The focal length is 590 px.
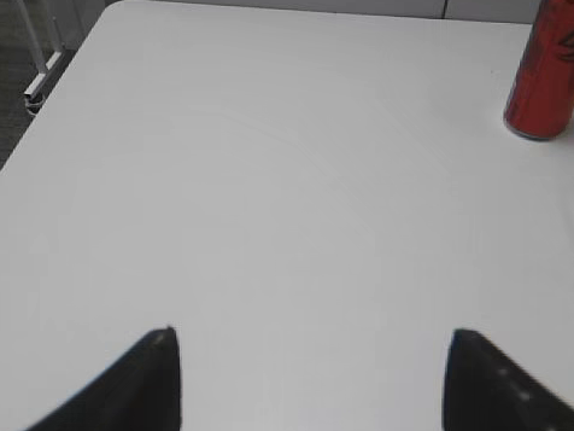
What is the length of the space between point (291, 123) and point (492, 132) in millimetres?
185

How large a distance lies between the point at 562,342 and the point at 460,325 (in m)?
0.067

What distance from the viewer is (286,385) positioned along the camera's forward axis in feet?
1.227

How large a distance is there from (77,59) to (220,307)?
34.7cm

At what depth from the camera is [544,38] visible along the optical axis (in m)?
0.469

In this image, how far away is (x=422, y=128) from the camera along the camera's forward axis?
0.544 m

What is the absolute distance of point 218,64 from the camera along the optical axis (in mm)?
613

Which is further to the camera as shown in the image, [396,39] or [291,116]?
[396,39]

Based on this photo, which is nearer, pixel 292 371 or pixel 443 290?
pixel 292 371

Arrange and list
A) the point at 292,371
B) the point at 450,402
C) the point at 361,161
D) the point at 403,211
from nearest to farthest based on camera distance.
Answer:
the point at 450,402
the point at 292,371
the point at 403,211
the point at 361,161

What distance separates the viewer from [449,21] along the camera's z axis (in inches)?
26.36

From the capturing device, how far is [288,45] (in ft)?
2.091

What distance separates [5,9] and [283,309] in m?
2.026

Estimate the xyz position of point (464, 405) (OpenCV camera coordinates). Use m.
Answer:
(0.032, 0.034, 0.105)

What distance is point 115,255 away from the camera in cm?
44.5

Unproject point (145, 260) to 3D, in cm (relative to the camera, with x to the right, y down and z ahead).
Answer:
(-10.5, 3.3, 44.2)

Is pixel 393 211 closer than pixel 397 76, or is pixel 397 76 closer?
pixel 393 211

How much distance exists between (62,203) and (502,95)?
0.416m

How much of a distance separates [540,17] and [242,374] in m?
0.357

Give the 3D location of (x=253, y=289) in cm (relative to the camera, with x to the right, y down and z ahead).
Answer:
(-2.4, 5.3, 42.4)

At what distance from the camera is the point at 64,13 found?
1.572m

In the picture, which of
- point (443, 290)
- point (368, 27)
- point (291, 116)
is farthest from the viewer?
point (368, 27)

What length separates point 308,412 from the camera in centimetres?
36.2
